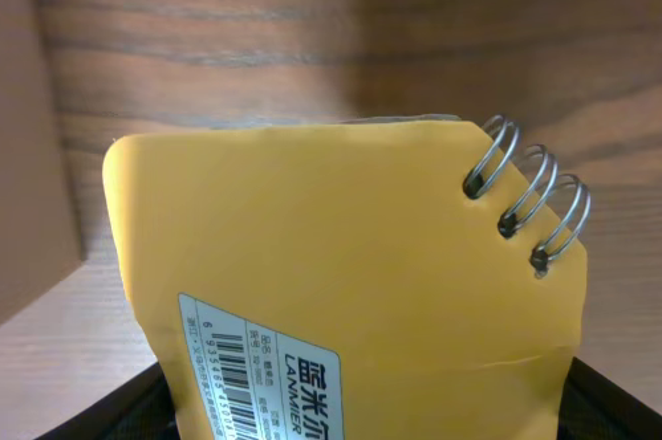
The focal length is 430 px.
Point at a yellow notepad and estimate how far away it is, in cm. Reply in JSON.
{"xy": [361, 329], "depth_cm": 6.7}
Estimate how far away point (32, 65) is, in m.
0.156
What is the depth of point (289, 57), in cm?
16.5
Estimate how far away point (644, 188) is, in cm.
18.7
